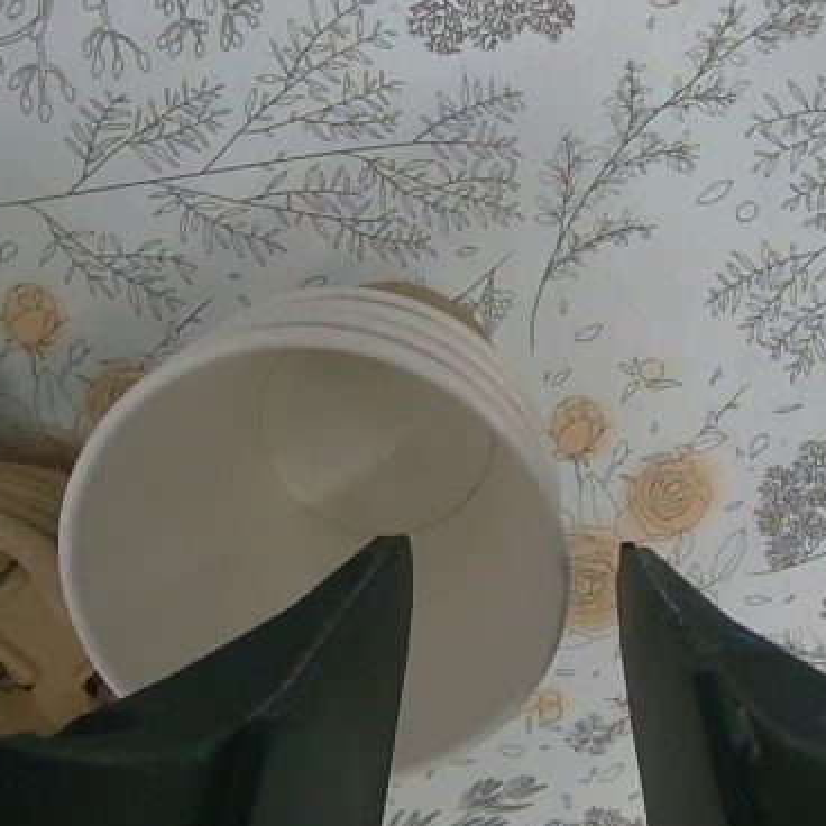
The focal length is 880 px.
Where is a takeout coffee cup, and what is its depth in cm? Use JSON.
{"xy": [342, 418], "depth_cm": 22.7}
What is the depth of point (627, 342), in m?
0.28
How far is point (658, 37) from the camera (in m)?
0.25
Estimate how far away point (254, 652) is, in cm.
9.4
